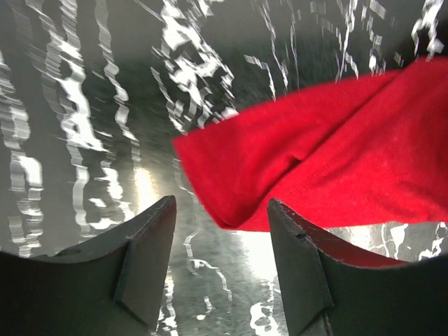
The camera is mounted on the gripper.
> How far do the arm's fingertips sit from the red cloth near [351, 150]?
14 cm
